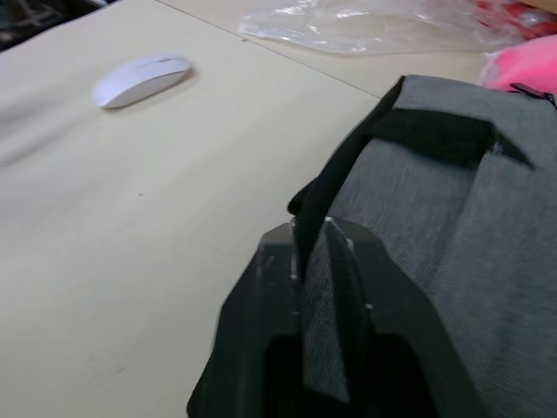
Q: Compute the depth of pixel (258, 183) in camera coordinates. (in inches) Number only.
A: 9.8
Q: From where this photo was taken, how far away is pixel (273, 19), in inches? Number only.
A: 15.8
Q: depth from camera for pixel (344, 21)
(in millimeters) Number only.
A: 360
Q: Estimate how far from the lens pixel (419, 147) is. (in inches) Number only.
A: 5.6
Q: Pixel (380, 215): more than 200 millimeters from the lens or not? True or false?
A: False
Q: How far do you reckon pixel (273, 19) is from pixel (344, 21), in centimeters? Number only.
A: 9.0
